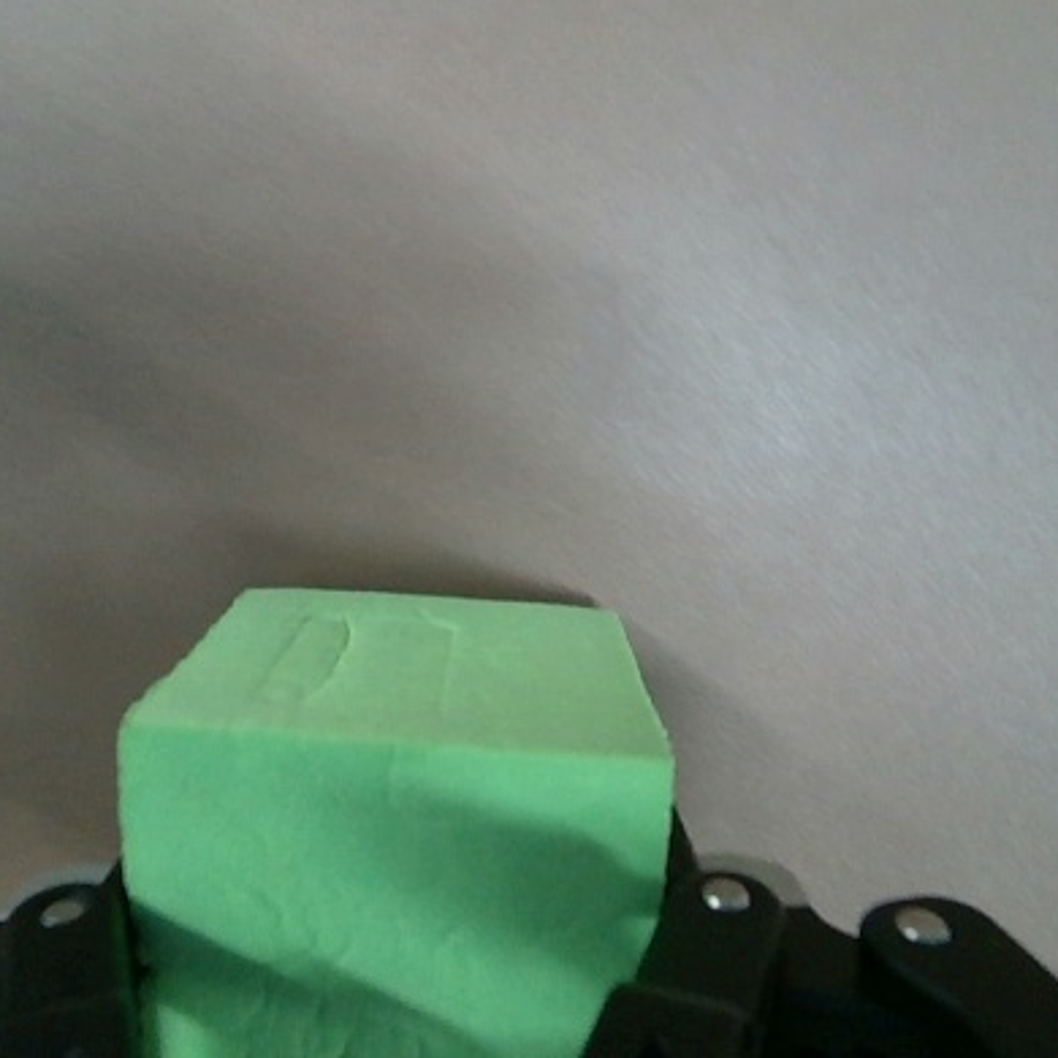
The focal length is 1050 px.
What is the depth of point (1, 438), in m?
0.168
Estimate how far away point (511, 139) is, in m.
0.165
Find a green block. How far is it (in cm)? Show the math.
Pixel: (397, 801)
Opposite edges: (123, 824), (668, 824)
Apparent span = 668 - 123 = 545 px
Real span: about 5.9 cm
Depth = focal length * real span / apparent span = 1050 * 5.9 / 545 = 11.4 cm
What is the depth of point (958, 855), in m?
0.175
